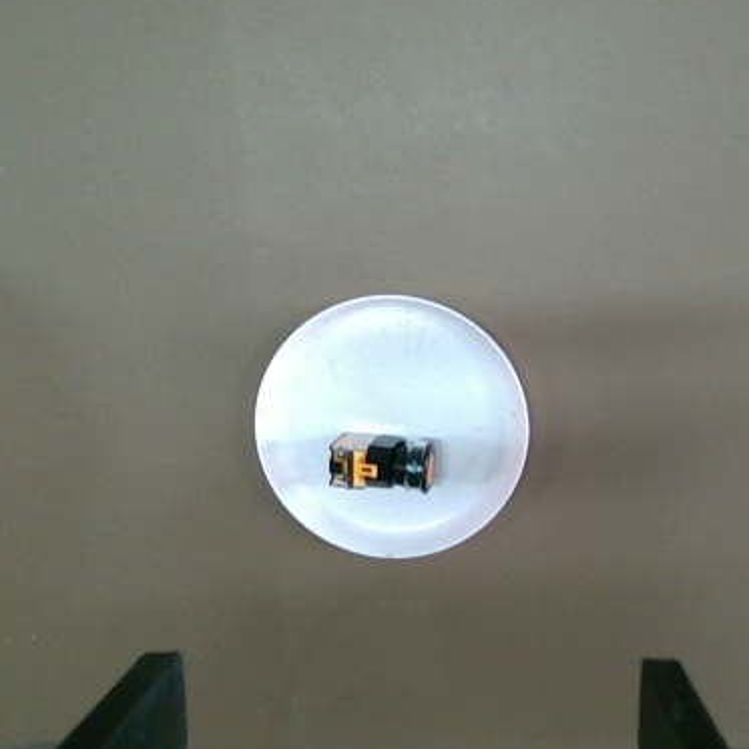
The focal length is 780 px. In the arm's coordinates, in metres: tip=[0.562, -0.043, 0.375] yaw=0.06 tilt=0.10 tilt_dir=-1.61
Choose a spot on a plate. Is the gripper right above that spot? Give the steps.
Plate: pixel (406, 366)
Spot straight below the gripper: (454, 366)
Gap right in the picture ≈ -0.032 m
Gap up in the picture ≈ 0.000 m
Picture right, in the arm's axes = (cos(yaw), sin(yaw)) = (cos(0.06), sin(0.06)) = (0.998, 0.060)
Picture up, in the arm's axes = (-sin(yaw), cos(yaw)) = (-0.060, 0.998)
Move = gap right × picture right + gap up × picture up = -0.032 × (0.998, 0.060) + 0.000 × (-0.060, 0.998) = (-0.032, -0.002) m
New position = tip + move = (0.562, -0.043) + (-0.032, -0.002) = (0.530, -0.045) m
Distance to move = √((-0.032)² + (-0.002)²) = 0.032 m
Lined up (within 0.02 m)? 0.032 ≥ 0.02, so no
